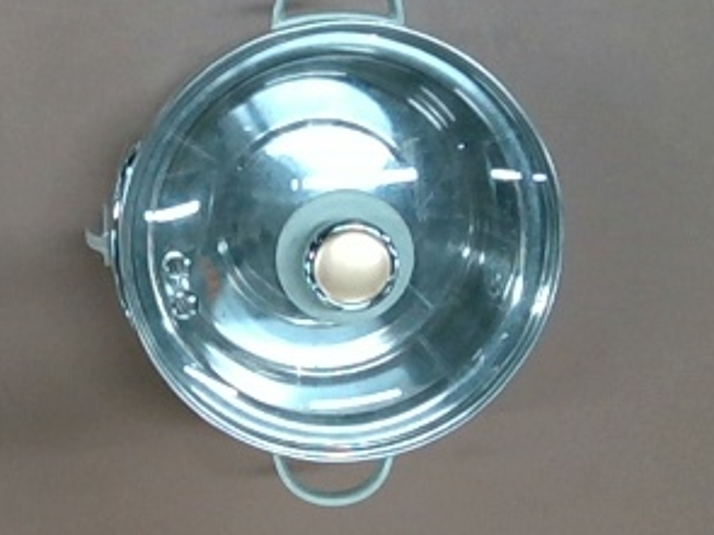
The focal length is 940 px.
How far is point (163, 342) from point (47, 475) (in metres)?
0.19

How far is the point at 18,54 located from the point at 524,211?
1.098 feet

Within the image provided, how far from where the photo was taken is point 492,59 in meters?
0.63

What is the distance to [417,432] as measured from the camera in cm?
54.2

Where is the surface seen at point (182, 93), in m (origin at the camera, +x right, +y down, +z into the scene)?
(-0.100, -0.100, 0.526)

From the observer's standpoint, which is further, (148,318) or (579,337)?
(579,337)

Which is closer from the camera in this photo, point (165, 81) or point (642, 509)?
point (165, 81)

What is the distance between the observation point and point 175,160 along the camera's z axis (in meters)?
0.55

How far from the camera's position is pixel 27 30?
58.6 cm

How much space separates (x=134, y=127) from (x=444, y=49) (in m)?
0.22

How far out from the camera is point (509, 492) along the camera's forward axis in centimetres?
68.9

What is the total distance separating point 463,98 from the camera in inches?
20.90

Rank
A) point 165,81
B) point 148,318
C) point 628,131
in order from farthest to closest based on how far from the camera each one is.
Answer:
point 628,131, point 165,81, point 148,318

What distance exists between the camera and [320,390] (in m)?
0.57

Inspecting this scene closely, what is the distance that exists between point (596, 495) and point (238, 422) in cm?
30.3

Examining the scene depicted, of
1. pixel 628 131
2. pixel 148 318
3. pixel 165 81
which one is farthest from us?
pixel 628 131

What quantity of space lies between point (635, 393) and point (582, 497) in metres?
0.08

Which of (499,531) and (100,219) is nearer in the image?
(100,219)

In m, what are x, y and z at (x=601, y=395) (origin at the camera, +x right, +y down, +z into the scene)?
(0.167, 0.089, 0.685)

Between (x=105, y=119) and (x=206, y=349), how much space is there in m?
0.17

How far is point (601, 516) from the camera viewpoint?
70.2 cm

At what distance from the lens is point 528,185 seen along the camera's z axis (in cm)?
54.1

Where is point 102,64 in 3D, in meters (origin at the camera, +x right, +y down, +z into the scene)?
(-0.167, -0.134, 0.597)
